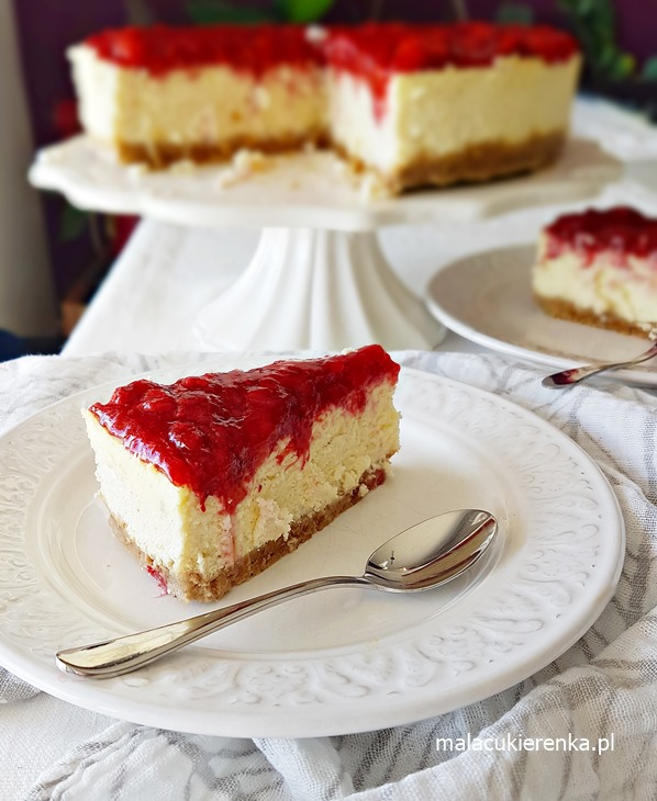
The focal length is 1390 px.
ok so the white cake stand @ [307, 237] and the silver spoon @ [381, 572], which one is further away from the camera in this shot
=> The white cake stand.
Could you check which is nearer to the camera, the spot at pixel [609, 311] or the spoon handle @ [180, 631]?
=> The spoon handle @ [180, 631].
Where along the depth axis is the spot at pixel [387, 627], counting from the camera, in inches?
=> 16.6 in.
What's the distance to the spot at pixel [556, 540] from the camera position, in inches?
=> 17.3 in.
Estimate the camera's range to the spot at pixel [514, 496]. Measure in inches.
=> 18.2 in.
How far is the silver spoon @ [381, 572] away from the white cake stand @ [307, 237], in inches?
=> 9.4 in.
